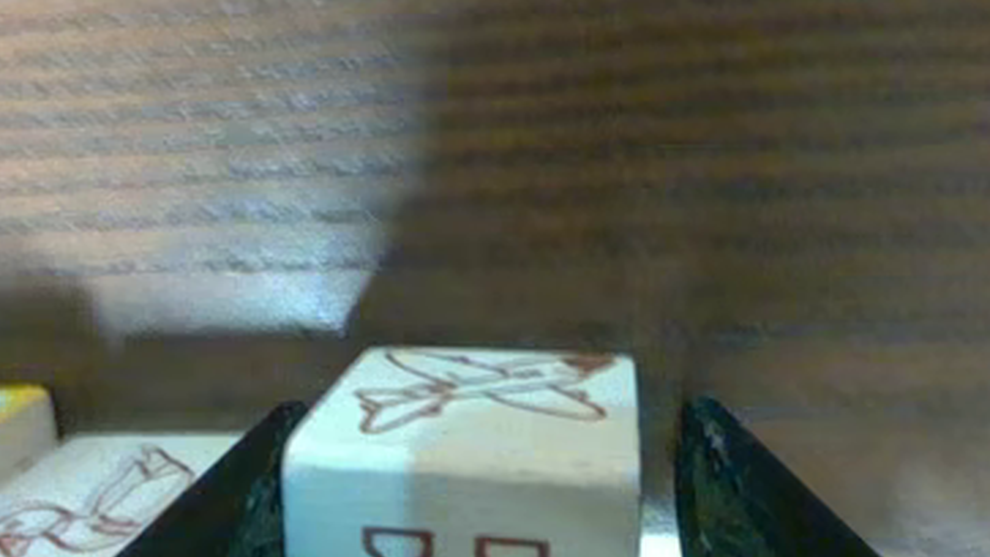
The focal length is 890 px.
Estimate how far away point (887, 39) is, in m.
0.092
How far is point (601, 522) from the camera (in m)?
0.076
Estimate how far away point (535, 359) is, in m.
0.099
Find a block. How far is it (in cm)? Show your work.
Position in the image: (465, 468)
Edges: (285, 496), (639, 496)
Size in the image = 639 − 285 = 354 px
Actual size ≈ 3.1 cm
Distance = focal length × actual size ÷ size in the image = 890 × 3.1 ÷ 354 = 7.8 cm
